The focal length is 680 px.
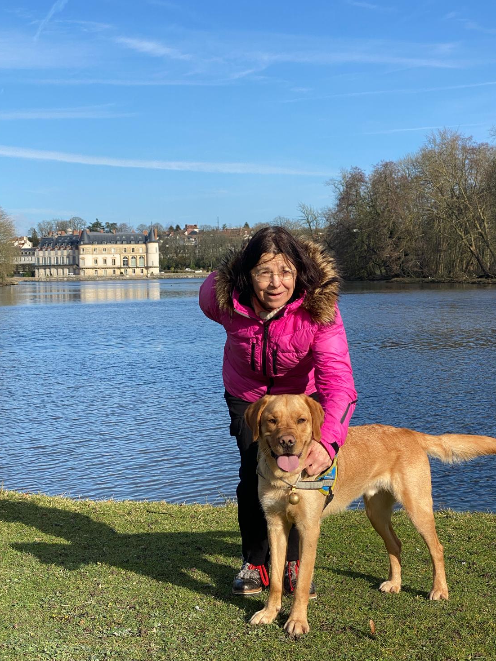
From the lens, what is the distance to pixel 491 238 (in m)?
66.5

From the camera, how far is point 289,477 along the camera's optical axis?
4.19 m

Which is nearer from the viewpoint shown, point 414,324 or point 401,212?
point 414,324

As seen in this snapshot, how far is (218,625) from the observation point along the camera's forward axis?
431cm

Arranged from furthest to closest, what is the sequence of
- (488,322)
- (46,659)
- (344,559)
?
(488,322), (344,559), (46,659)

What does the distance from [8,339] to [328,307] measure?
30643mm

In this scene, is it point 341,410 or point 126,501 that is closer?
point 341,410

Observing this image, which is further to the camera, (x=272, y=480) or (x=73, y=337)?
(x=73, y=337)

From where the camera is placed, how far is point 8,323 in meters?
42.3

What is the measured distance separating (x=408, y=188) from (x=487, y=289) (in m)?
23.1

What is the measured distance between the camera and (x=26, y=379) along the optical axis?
21095 millimetres

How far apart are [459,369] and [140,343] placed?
15.5m

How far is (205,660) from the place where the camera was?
12.6 feet

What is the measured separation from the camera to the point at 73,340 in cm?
3279

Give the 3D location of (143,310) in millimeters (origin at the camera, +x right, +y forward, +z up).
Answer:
(-8736, 56814, 1686)

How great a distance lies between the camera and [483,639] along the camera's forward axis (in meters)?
4.06

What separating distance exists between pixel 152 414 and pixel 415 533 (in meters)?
10.3

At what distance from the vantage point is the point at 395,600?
15.5 ft

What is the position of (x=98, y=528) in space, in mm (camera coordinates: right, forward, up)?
(-1440, 6551, -1902)

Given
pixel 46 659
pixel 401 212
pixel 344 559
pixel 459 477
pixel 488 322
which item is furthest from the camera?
pixel 401 212

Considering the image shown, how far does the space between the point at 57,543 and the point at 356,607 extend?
2.79 metres

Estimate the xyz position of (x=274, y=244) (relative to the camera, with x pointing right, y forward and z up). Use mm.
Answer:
(179, 4614, 581)

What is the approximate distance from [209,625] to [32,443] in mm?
9883
